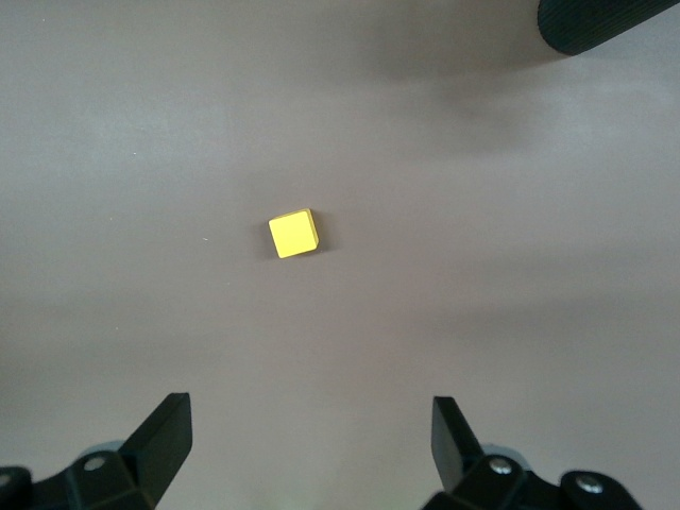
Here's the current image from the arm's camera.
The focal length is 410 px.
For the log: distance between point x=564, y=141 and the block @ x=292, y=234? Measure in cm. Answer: 37.3 cm
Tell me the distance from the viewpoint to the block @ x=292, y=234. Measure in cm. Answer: 50.9 cm
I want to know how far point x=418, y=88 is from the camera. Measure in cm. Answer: 52.1 cm
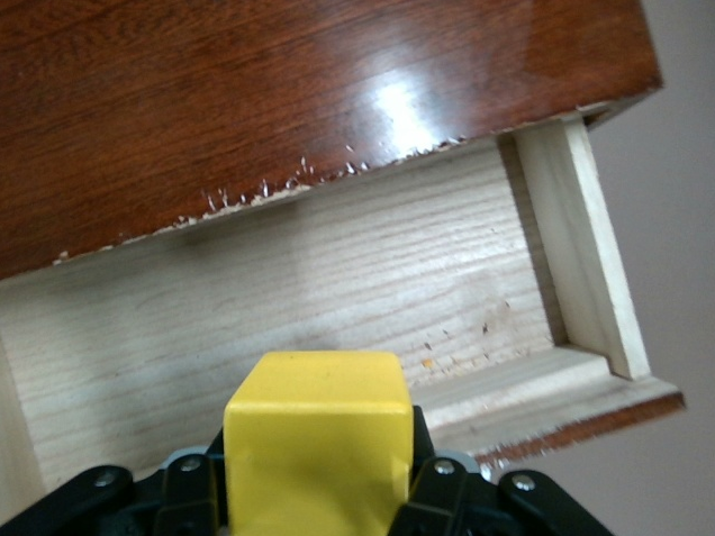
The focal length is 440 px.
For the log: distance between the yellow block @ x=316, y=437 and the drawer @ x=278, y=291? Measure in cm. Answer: 13.9 cm
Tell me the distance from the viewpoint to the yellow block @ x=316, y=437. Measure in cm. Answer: 10.9 cm
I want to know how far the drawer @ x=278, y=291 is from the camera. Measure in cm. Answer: 24.1 cm
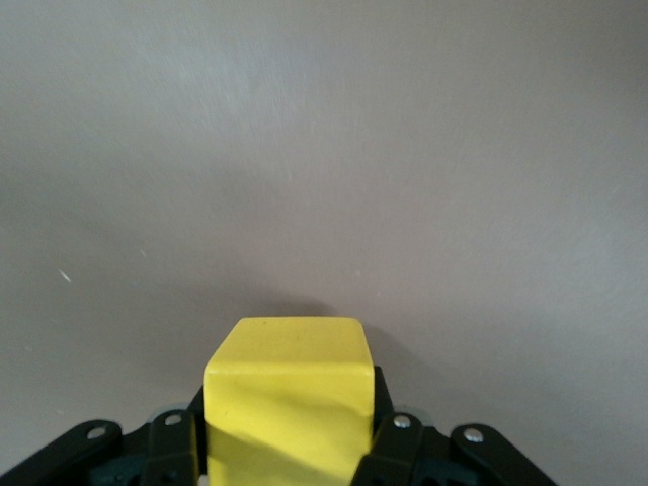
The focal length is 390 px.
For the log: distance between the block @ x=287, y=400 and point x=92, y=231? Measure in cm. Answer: 13.1 cm
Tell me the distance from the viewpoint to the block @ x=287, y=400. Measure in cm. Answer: 11.3 cm
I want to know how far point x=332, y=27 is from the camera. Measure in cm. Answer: 16.5 cm
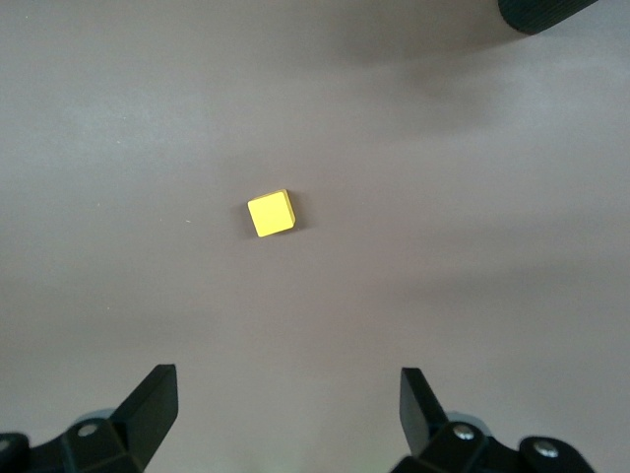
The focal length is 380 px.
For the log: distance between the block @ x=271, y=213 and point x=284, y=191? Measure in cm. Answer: 4.3 cm
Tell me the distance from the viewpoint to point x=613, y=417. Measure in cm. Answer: 61.4 cm
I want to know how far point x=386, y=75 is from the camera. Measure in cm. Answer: 50.7 cm
